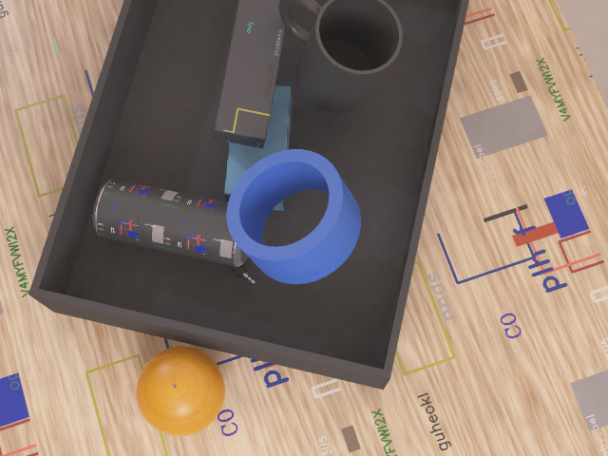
The distance separating point column 365, row 120 and the can at column 165, row 221 is roughly 21.7 centimeters.
In this image, the depth of point column 365, row 120 is roughly 86.2 centimeters.
Relative to the camera, the can at column 165, row 221 sits at a depth of 77.6 centimeters.
The camera is separated from point column 121, row 21 by 81.3 centimeters.
The z-distance from the camera to point column 187, row 6 is 89.8 centimeters.
Along the camera's viewing axis, point column 66, row 256 is 79.7 centimeters out.
Point column 283, row 237 sits 83.1 centimeters from the camera.
